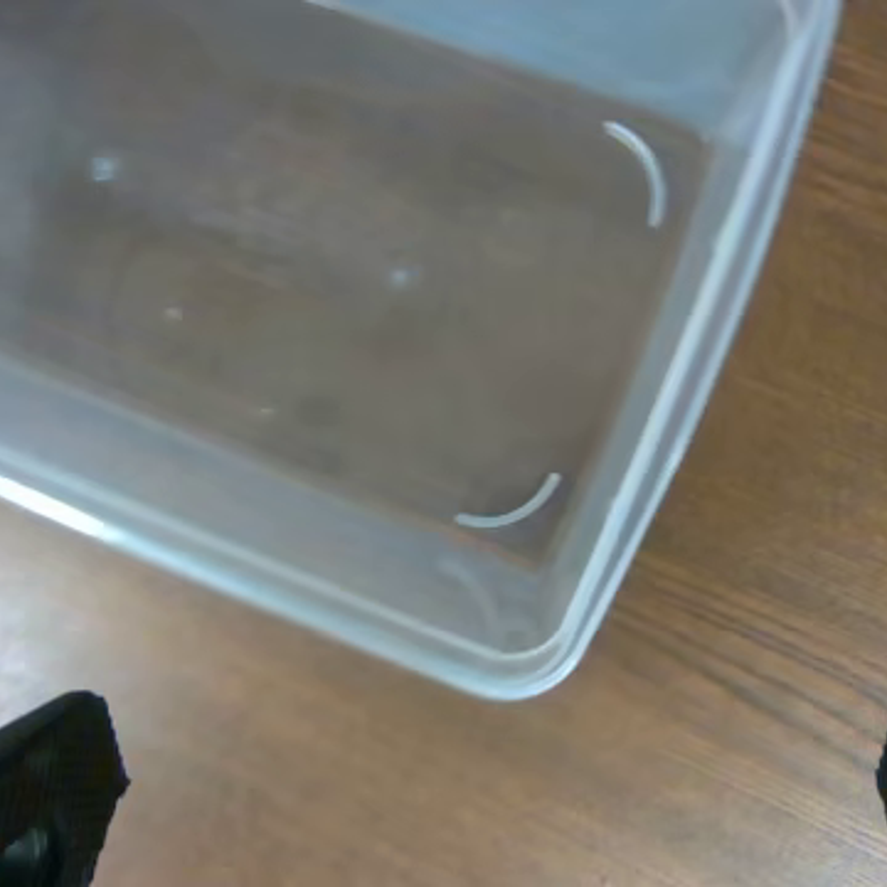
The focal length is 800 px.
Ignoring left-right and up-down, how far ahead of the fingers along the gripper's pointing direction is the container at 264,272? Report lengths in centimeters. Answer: around 22.3 cm
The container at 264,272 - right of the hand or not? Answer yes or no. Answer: no
